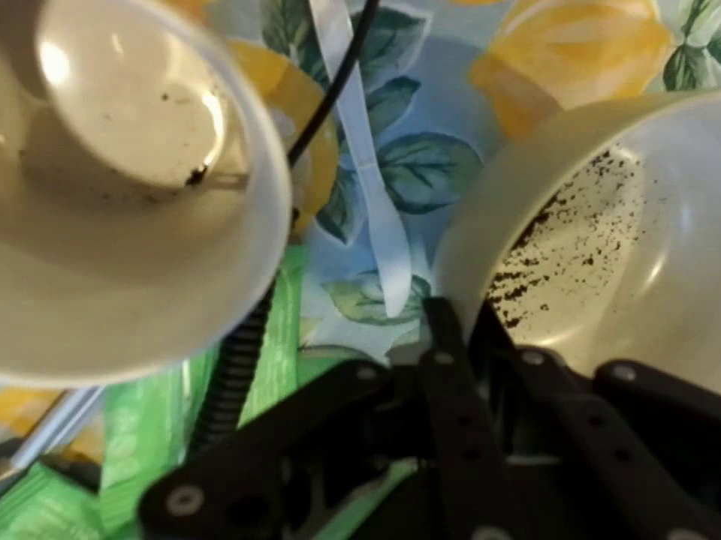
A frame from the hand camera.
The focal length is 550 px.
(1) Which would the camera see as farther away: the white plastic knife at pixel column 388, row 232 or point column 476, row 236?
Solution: The white plastic knife at pixel column 388, row 232.
